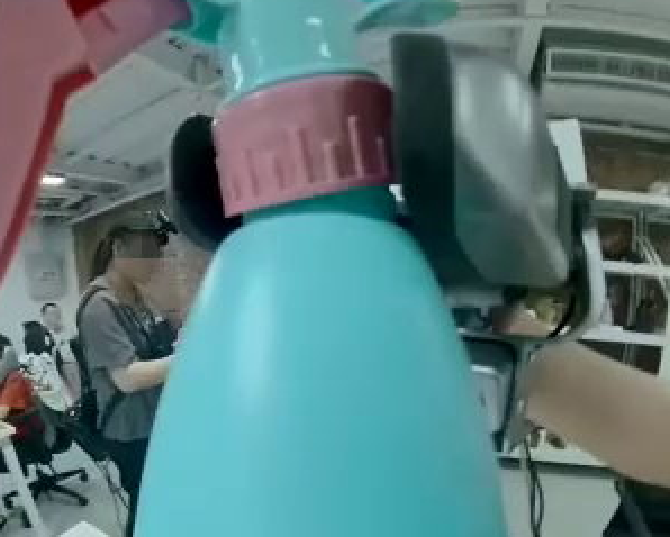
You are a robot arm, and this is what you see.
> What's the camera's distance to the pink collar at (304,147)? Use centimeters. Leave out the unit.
8.1
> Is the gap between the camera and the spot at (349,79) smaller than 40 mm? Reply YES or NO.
NO
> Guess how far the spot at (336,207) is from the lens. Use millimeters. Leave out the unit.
82
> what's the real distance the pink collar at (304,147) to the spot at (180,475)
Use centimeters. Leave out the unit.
7.6
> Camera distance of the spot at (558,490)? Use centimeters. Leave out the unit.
194.9
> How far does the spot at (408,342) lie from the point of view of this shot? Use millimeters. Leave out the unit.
65
